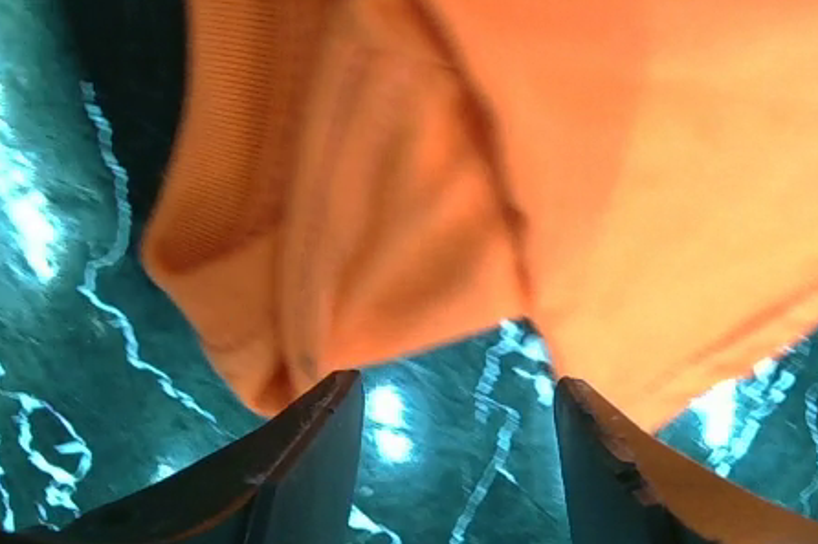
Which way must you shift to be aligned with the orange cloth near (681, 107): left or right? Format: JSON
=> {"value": "right"}
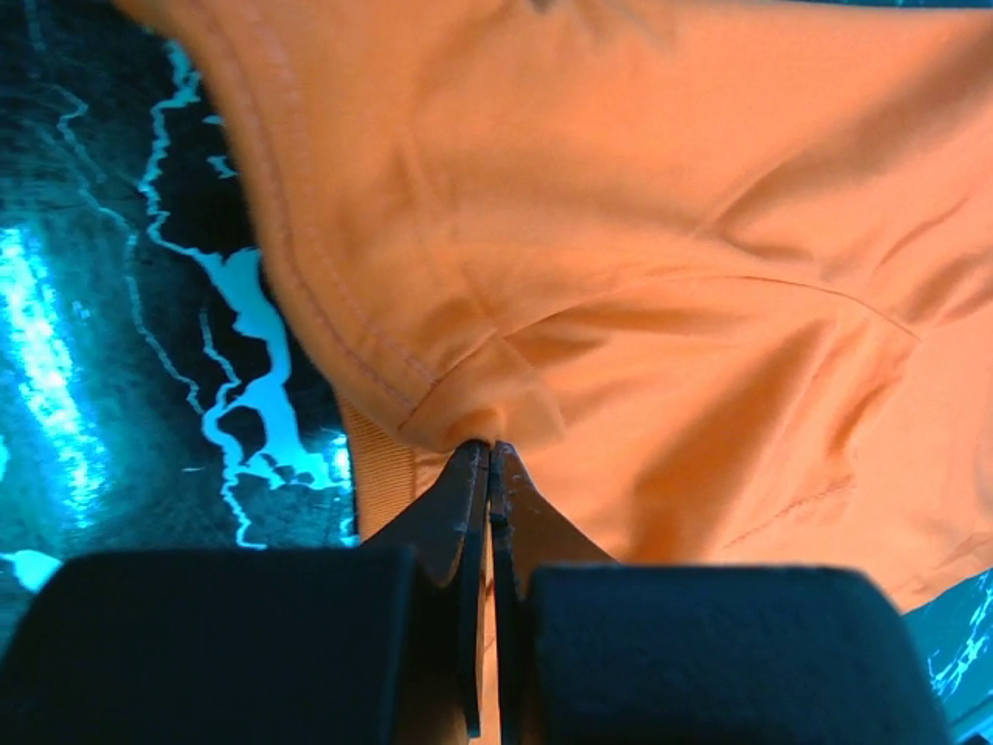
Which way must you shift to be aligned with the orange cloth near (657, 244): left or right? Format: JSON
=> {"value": "right"}
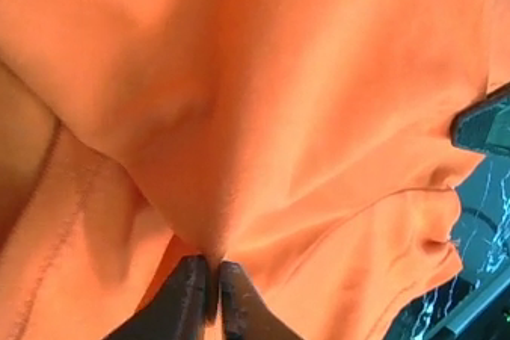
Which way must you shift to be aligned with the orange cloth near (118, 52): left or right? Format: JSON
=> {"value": "left"}
